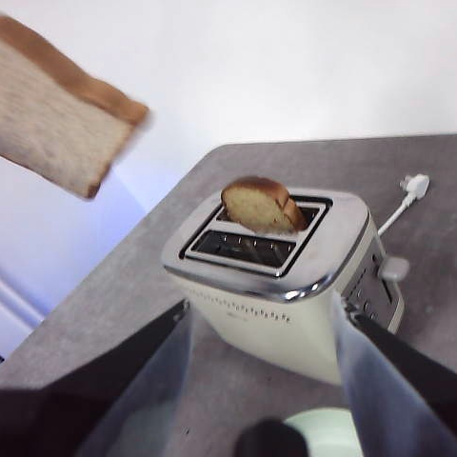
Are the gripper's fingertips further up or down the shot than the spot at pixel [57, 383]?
In the shot, the gripper's fingertips appear further up.
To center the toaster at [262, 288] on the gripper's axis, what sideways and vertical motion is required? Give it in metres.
Go 0.002m left and 0.134m down.
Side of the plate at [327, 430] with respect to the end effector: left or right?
Right, no doubt.
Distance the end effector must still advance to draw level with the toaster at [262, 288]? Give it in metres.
About 0.253m, forward only.
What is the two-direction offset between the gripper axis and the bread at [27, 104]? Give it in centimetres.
The gripper should go 8.9cm left and 5.7cm up.
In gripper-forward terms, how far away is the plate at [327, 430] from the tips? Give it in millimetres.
Close to 230mm.
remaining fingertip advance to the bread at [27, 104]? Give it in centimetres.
It's 5.2cm.
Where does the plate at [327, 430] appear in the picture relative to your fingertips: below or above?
The plate at [327, 430] appears below the fingertips in the picture.
